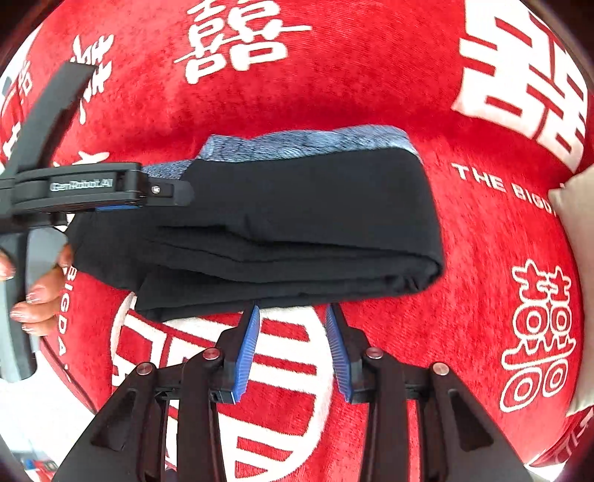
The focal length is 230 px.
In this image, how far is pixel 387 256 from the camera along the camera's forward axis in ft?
0.520

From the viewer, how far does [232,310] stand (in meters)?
0.180

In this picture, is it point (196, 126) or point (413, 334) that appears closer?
point (413, 334)

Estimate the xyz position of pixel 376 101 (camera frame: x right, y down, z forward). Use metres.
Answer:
(0.096, -0.175, 0.215)

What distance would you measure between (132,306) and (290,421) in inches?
8.45

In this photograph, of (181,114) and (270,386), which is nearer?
(270,386)

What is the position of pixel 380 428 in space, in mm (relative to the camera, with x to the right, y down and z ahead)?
(23, 47, 44)

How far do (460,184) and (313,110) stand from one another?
20.0cm

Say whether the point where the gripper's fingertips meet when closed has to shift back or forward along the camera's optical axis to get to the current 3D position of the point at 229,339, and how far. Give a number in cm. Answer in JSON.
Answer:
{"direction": "back", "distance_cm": 4.2}

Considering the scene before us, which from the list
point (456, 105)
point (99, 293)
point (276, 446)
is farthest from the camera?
point (99, 293)

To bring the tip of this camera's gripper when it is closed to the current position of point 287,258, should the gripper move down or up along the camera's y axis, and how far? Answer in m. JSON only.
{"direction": "up", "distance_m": 0.030}

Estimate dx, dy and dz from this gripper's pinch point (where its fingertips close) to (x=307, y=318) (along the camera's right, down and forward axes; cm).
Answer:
(0.9, 1.5, 4.1)

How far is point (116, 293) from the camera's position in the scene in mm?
234

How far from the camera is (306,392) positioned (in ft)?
0.485

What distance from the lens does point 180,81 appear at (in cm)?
21.1

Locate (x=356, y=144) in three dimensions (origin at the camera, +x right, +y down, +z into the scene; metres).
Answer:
(0.061, -0.103, 0.201)

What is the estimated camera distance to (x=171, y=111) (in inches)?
10.00

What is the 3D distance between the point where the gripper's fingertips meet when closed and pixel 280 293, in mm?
44

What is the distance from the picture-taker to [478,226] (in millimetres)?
186

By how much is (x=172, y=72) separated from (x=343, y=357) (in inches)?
13.65

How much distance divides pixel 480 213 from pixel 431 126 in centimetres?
12.5

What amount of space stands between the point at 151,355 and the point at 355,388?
0.694 feet

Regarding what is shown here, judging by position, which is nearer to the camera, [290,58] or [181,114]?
[290,58]

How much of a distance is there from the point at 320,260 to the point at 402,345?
0.307 ft

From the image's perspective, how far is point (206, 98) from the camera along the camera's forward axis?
237mm

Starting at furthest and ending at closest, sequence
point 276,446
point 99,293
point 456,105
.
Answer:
1. point 99,293
2. point 456,105
3. point 276,446

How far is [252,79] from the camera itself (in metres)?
0.213
